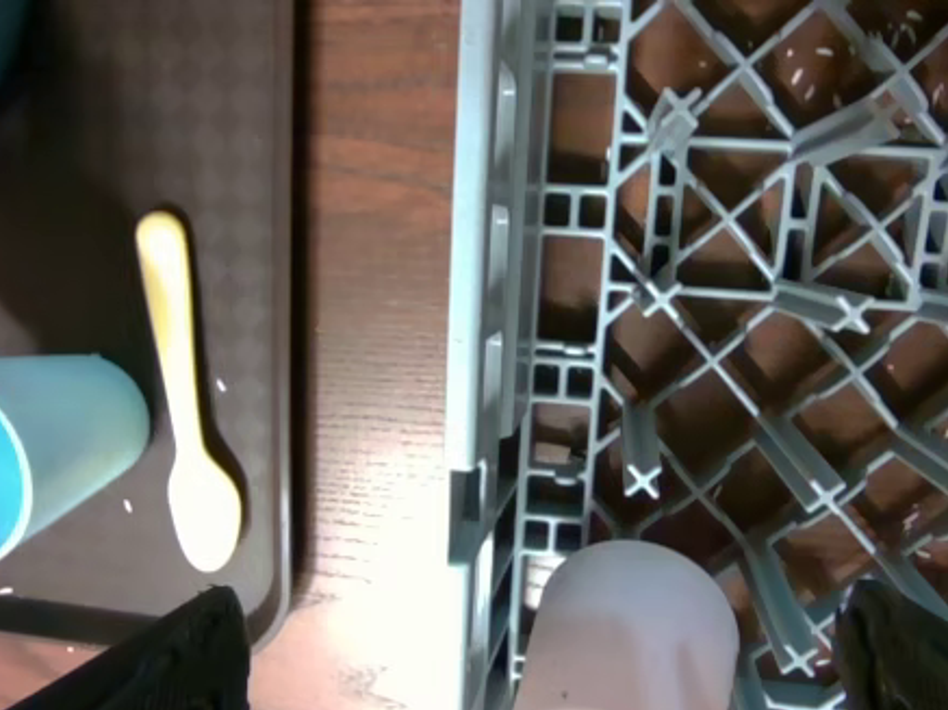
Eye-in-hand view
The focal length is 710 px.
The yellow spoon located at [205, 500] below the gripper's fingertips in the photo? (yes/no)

No.

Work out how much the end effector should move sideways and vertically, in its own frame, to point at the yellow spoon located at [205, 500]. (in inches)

Shift 5.9 in left and 4.3 in down.

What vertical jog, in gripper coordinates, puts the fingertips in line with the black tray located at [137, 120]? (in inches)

You'd move 2.0 in up.

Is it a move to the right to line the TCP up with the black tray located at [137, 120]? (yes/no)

no

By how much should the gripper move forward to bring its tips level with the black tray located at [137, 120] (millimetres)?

244 mm forward.

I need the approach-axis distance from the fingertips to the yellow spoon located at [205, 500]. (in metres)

Something like 0.198 m.

